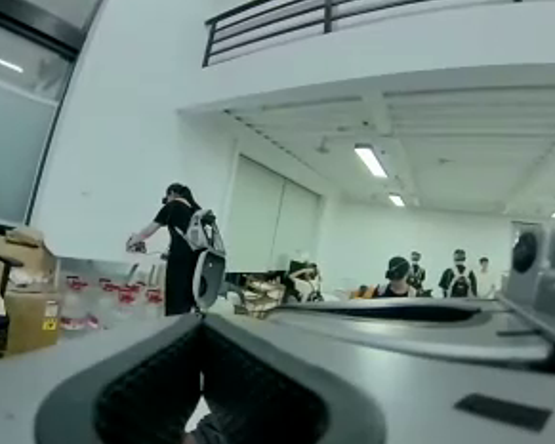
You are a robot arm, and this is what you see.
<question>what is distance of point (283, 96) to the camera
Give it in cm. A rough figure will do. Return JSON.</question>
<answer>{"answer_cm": 230}</answer>
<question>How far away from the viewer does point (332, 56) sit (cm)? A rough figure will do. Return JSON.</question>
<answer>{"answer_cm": 197}</answer>
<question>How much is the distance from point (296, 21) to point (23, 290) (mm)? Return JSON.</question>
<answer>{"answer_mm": 3176}</answer>
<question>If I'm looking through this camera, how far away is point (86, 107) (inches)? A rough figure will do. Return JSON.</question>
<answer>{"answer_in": 80}</answer>
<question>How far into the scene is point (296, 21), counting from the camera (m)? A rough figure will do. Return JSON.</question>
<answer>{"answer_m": 2.41}</answer>
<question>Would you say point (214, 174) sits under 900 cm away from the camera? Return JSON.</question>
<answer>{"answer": true}</answer>
